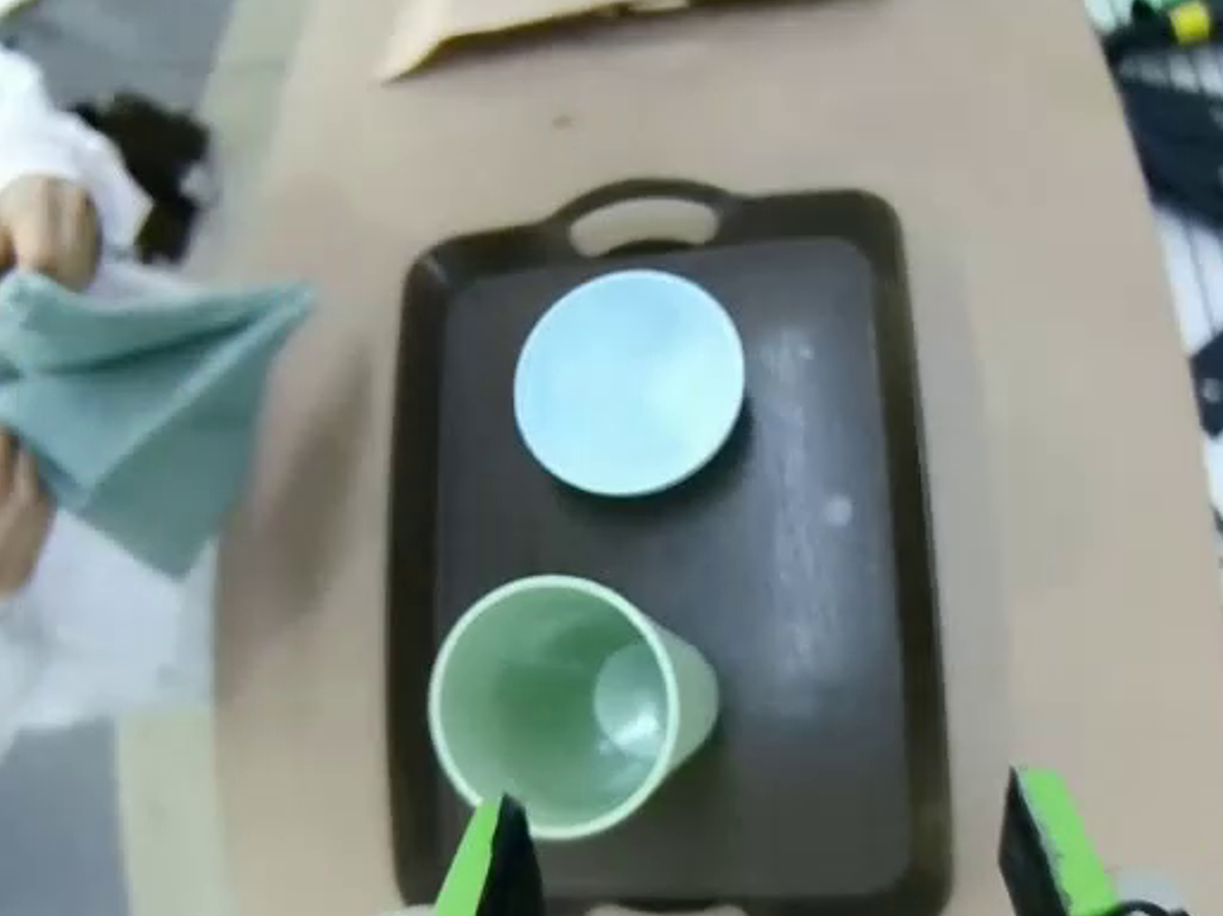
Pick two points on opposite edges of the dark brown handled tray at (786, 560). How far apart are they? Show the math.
Physical size ≈ 28.3 cm
Opposite edges: (389, 591), (928, 556)
Size in pixels = √((928 - 389)² + (591 - 556)²) = 540 px
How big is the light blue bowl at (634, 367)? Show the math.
Physical size ≈ 11.5 cm
Opposite edges: (515, 384), (743, 384)
Size in pixels = 743 - 515 = 228 px
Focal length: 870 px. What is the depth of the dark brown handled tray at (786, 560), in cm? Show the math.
Distance from the camera = focal length · physical size / size in pixels = 870 · 28.3 / 540 = 45.6 cm
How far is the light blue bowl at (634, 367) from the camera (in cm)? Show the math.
Distance from the camera = focal length · physical size / size in pixels = 870 · 11.5 / 228 = 43.9 cm
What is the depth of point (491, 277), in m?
0.496
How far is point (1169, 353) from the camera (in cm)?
42.7
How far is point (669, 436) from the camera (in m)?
0.402
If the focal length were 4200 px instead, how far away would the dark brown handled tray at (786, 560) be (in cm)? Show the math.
Distance from the camera = focal length · physical size / size in pixels = 4200 · 28.3 / 540 = 220.1 cm
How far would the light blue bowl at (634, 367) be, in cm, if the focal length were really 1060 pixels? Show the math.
Distance from the camera = focal length · physical size / size in pixels = 1060 · 11.5 / 228 = 53.5 cm
